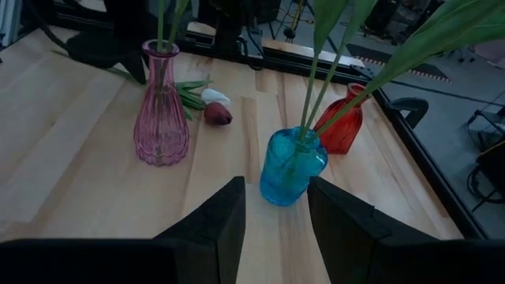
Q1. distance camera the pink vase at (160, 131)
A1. 29.7 centimetres.

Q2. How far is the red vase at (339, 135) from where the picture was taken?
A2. 39.3 centimetres.

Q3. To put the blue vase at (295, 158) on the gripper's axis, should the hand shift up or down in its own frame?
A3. Down.

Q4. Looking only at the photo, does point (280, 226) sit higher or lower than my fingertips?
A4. Lower.

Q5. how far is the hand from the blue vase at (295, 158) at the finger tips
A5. 16.6 centimetres.

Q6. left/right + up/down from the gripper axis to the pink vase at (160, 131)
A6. 12.1 centimetres to the left, 3.6 centimetres down.

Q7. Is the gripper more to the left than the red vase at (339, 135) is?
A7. Yes.

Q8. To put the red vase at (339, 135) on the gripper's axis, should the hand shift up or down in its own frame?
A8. Down.

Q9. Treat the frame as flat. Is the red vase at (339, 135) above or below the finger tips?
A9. Above.

